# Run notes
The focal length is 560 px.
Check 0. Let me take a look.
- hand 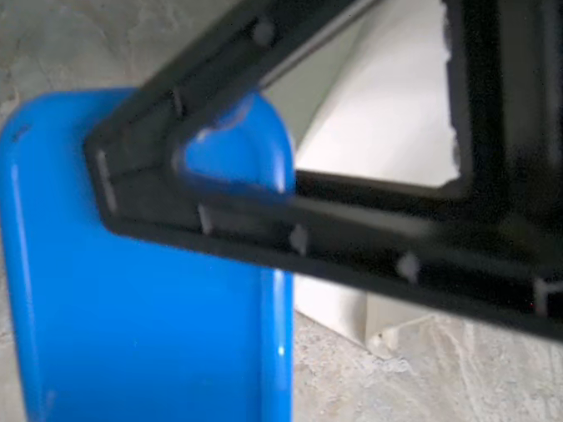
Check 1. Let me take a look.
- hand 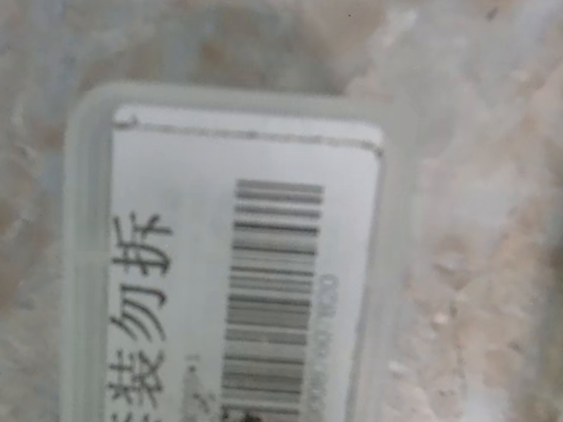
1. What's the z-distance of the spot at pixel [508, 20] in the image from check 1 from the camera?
approx. 88 millimetres
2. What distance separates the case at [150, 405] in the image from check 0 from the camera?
approx. 98 millimetres
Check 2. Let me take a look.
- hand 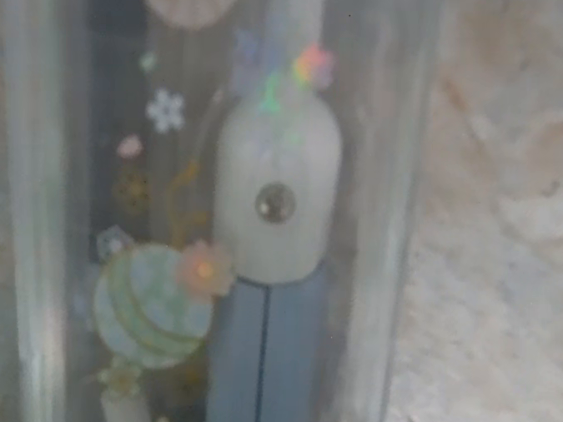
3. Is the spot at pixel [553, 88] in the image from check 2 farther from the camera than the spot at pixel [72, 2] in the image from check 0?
no
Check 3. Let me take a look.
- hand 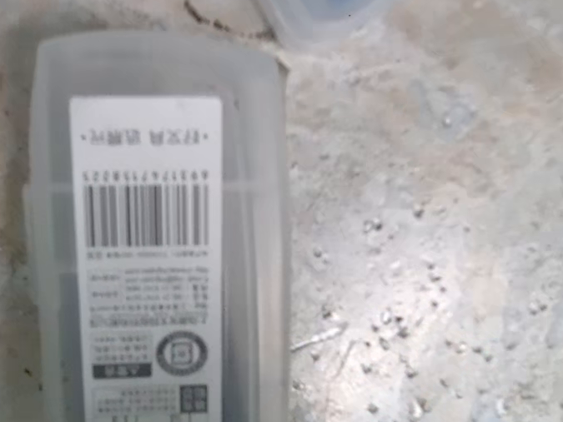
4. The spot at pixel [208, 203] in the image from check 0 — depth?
approx. 88 millimetres
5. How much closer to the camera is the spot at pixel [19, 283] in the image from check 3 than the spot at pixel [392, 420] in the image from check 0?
213 millimetres
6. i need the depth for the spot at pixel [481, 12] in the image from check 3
approx. 121 millimetres
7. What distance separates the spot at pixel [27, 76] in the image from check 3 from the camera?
approx. 101 millimetres
